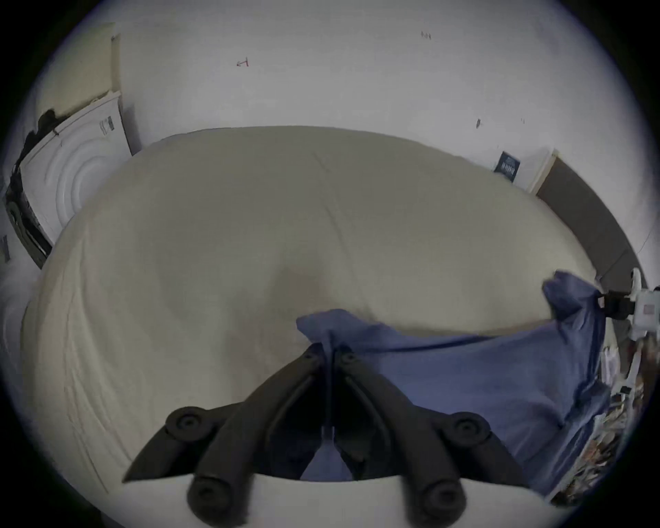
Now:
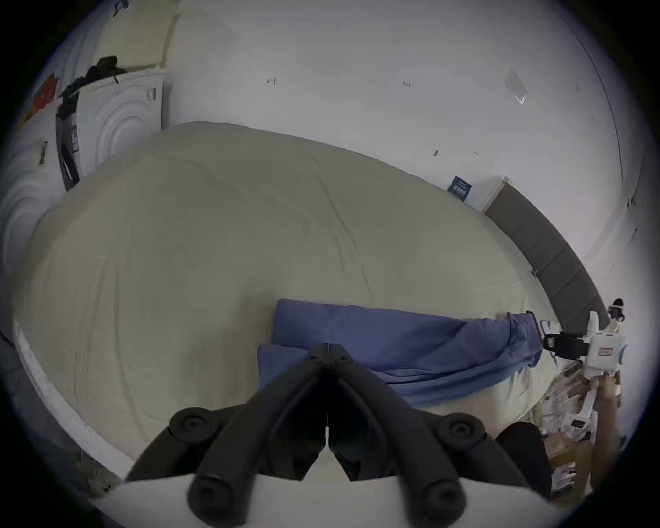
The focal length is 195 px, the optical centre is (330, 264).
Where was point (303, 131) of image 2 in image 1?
[302, 116]
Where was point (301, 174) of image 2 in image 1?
[291, 198]
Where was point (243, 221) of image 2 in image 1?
[178, 379]
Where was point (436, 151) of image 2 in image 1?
[478, 120]
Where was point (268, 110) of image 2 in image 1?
[252, 101]
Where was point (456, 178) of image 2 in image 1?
[503, 154]
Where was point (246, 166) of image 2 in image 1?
[197, 207]
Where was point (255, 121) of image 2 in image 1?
[238, 118]
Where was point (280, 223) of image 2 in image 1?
[241, 380]
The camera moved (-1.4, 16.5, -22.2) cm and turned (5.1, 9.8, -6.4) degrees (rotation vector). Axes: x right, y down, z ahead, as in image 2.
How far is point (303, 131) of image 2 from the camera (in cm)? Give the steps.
In image 1: (302, 116)
Lens distortion: too large to triangulate
Depth by eye ≈ 87.2 cm
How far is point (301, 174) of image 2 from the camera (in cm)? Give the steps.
In image 1: (291, 198)
Lens distortion: too large to triangulate
Depth by eye ≈ 49.3 cm
